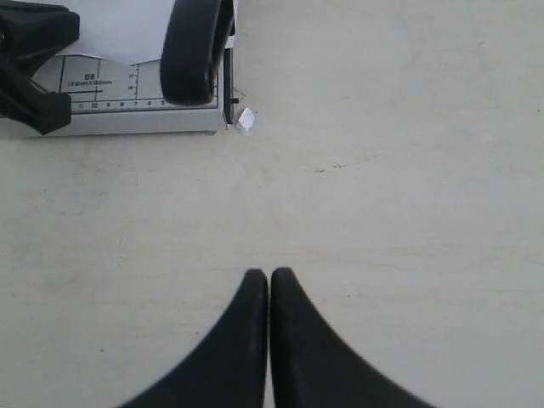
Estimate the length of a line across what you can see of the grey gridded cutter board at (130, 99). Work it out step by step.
Actual span: about 5.1 cm
Edges: (129, 65), (131, 132)
Apparent span = sqrt((131 - 129)^2 + (132 - 65)^2) = 67 px
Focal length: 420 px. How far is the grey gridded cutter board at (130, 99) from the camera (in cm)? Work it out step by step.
Depth = focal length * actual span / apparent span = 420 * 5.1 / 67 = 32.0 cm
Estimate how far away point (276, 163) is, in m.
0.330
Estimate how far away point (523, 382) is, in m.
0.274
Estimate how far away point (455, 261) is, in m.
0.300
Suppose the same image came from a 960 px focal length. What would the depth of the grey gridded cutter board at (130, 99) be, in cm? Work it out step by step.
Depth = focal length * actual span / apparent span = 960 * 5.1 / 67 = 73.1 cm
